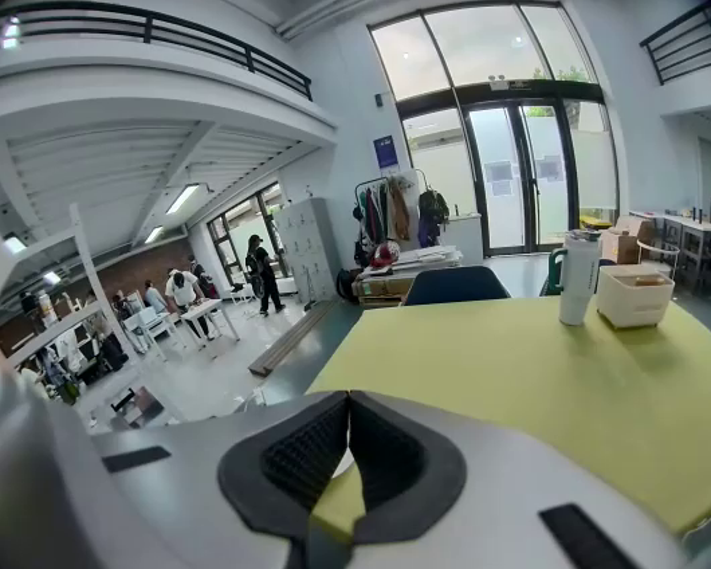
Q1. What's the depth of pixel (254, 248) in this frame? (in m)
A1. 3.623 meters

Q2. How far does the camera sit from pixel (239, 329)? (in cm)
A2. 344.9 centimeters

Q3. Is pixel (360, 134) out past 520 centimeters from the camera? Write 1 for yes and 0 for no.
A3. 0

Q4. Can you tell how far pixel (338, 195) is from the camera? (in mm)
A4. 3324 millimeters

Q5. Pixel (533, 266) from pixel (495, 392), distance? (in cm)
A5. 306.0 centimeters

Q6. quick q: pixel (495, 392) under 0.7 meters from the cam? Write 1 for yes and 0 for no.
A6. 1

